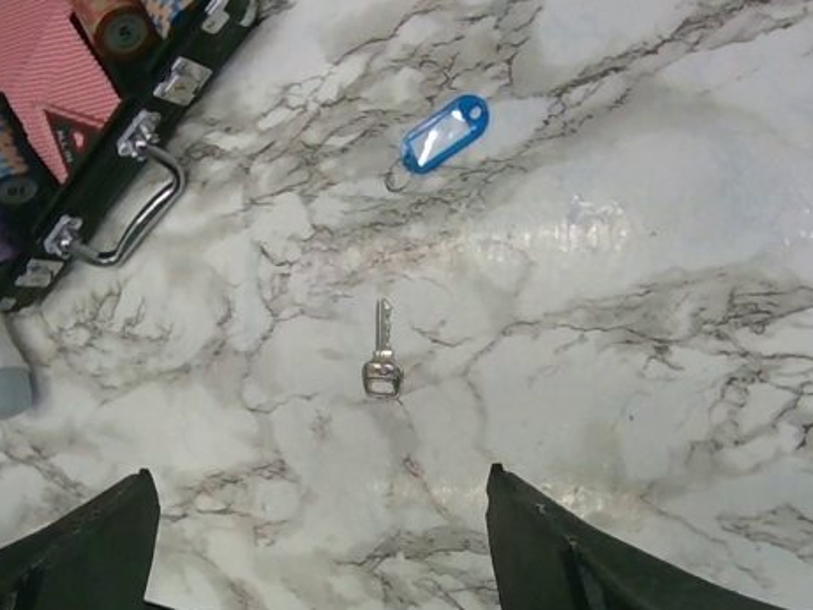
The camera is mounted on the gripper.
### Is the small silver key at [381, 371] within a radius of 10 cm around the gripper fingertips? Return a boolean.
False

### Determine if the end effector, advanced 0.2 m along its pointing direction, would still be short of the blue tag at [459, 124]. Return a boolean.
True

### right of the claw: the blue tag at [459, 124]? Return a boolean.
True

